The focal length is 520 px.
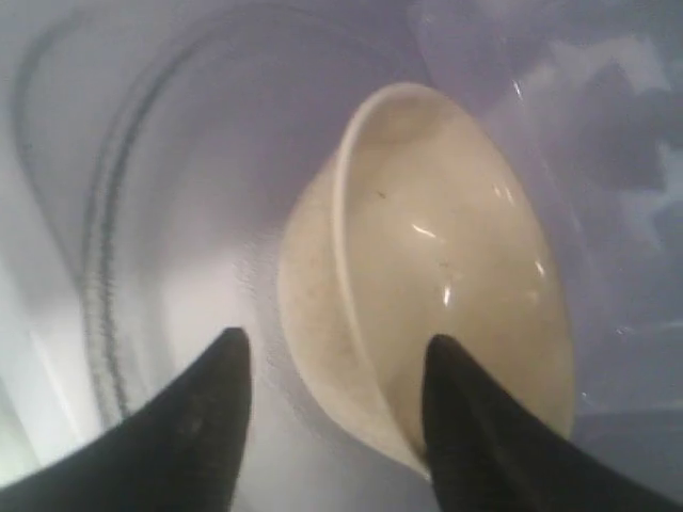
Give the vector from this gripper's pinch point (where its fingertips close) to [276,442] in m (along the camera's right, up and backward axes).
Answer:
(-0.020, -0.035, -0.051)

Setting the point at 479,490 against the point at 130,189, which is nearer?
the point at 479,490

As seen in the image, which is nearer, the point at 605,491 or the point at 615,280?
the point at 605,491

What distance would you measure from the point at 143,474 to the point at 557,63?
31.1 cm

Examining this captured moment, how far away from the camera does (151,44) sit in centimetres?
17.5

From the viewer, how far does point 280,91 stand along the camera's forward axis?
8.42 inches

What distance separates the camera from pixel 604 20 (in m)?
0.28

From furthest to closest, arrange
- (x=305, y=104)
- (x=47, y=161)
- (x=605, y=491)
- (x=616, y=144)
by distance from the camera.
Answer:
(x=616, y=144) > (x=305, y=104) > (x=47, y=161) > (x=605, y=491)

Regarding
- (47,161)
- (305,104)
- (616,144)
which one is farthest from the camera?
(616,144)

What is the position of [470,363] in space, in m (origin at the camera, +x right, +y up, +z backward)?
(0.025, -0.025, -0.103)

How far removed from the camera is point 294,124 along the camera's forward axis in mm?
215

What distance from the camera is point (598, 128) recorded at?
30.5 centimetres

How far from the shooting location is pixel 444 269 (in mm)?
197

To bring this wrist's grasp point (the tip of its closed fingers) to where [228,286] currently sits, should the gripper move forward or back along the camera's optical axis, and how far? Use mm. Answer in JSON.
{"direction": "forward", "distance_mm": 52}

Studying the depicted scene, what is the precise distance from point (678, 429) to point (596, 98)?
188 millimetres

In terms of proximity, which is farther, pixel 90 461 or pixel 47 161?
pixel 47 161

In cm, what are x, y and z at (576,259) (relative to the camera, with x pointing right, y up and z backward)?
(14.8, -1.6, -33.2)

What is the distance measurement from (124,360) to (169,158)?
0.211 ft

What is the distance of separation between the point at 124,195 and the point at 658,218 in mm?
285

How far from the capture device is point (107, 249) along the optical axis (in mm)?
148

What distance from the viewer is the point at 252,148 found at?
195 mm

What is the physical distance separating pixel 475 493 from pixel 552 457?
0.02 m

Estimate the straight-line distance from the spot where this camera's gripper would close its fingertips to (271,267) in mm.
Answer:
72

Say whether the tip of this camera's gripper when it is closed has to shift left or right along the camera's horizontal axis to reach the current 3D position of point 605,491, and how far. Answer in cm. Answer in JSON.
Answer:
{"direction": "right", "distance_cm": 3.3}

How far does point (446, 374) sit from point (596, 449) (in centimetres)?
23.9

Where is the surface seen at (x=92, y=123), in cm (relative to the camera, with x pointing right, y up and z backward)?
(-7.2, 3.3, -15.5)

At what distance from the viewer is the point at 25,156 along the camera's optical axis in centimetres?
14.0
